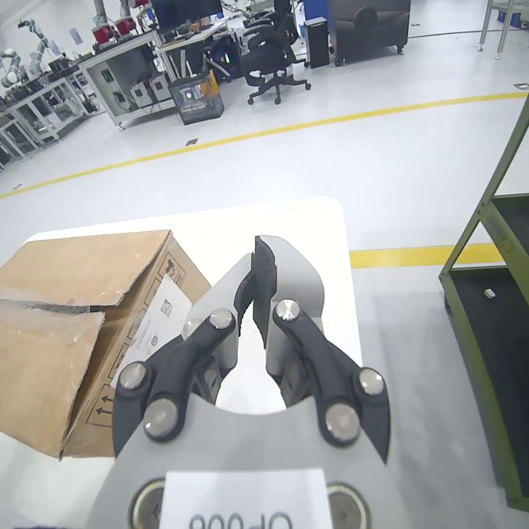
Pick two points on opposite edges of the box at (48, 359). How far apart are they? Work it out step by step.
Physical size ≈ 23.6 cm
Edge pixels: (6, 433), (122, 233)
Size in the image = sqrt((122 - 6)^2 + (433 - 233)^2) = 231 px
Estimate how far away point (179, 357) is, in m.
0.071
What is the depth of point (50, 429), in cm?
18.0
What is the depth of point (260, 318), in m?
0.109
